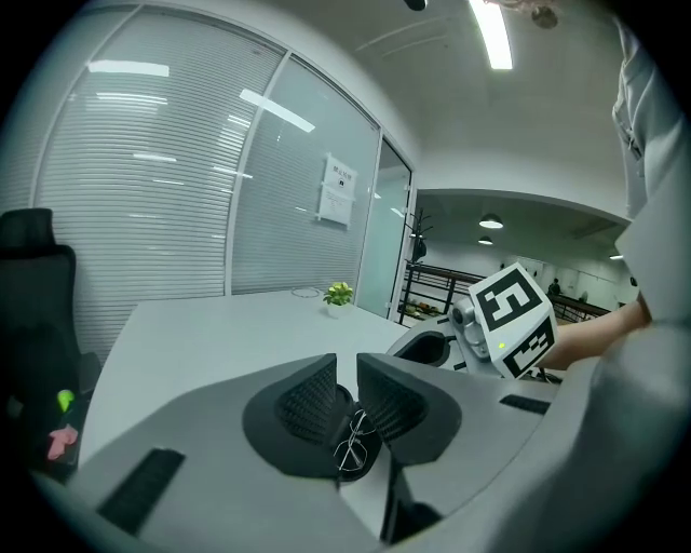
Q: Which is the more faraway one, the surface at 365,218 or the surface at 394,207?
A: surface at 394,207
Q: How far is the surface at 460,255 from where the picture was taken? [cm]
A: 408
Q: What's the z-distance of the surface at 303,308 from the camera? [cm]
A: 75
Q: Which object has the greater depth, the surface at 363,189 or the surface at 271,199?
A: surface at 363,189
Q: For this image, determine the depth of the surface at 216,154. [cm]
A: 53
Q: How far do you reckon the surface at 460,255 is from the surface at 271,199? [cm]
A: 492
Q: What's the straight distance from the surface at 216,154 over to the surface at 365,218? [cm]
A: 117
